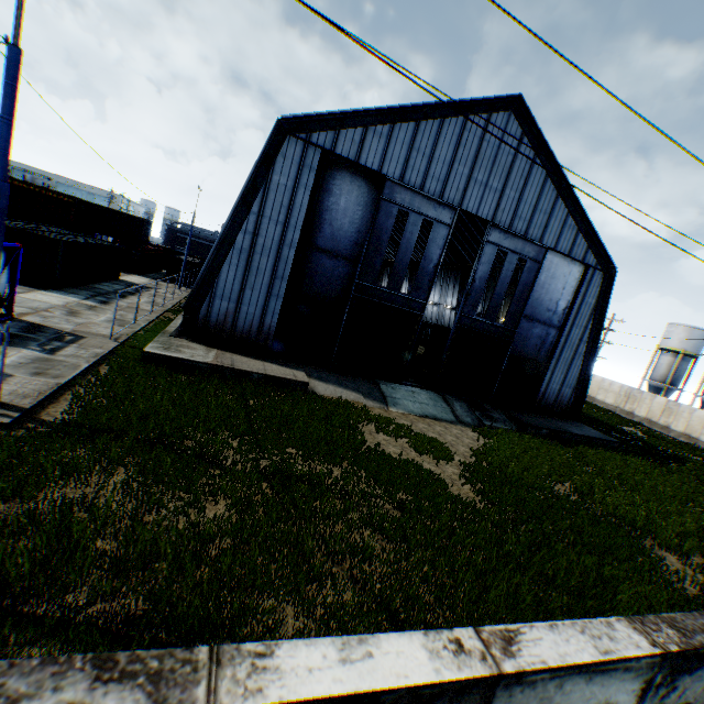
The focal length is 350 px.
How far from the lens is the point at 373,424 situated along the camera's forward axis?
1527cm

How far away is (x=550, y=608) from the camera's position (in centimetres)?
701

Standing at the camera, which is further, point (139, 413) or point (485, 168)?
point (485, 168)

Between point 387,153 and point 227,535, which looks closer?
point 227,535

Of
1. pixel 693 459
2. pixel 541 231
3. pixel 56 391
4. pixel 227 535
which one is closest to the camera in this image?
pixel 227 535

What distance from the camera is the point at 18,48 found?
7.15 m

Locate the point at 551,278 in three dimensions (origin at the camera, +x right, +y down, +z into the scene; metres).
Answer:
(12.97, -4.75, 22.88)

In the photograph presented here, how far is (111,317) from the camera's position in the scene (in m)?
18.9

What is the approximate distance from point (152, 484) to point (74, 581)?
7.38ft

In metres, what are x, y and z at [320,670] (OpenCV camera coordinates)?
(-0.12, 1.23, 1.36)

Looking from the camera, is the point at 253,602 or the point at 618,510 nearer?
the point at 253,602

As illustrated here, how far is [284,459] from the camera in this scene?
10.1m

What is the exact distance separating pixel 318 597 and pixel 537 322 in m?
22.5

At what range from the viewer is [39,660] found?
3.74ft

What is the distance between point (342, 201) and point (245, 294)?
6.95 metres

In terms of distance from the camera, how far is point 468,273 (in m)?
39.2

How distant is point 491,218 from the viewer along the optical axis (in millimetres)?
20547

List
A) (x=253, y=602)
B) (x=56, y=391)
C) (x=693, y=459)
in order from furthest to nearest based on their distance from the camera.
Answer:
(x=693, y=459), (x=56, y=391), (x=253, y=602)

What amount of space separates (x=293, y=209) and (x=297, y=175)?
1569 millimetres

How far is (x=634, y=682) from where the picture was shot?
197cm

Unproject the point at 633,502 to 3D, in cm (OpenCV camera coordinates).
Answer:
(1075, 575, 1347)

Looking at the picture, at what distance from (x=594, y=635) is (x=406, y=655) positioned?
3.98 ft

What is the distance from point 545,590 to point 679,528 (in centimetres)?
1000
